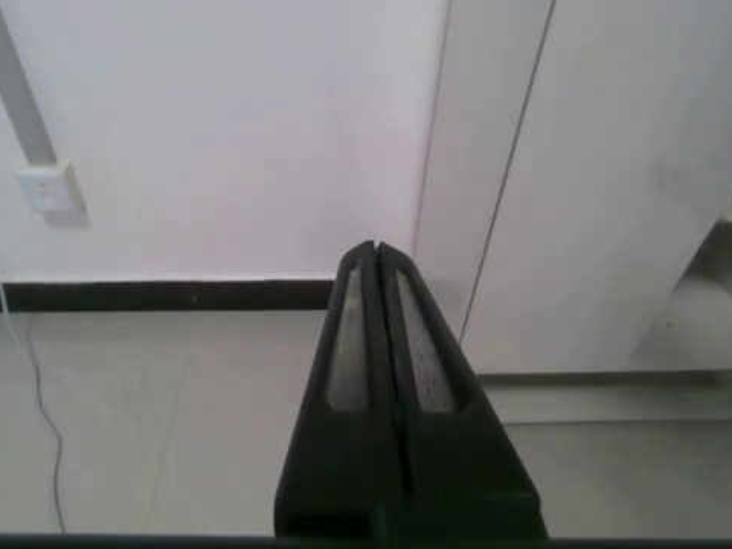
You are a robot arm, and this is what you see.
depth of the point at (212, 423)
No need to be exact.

Around 78 centimeters.

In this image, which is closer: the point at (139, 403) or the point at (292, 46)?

I'd say the point at (292, 46).

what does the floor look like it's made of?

it looks like pale, shiny tile.

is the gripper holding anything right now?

no, its fingers are closed together with nothing between them.

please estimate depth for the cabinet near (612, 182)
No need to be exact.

Around 53 centimeters.

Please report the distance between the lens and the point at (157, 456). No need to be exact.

Somewhere near 73 centimeters.

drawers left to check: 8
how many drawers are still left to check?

8 drawers

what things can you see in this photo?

there's a black gripper, a white wall with a dark baseboard, a wall box with a grey strip above it, a thin cable, a white cabinet and a pale floor.

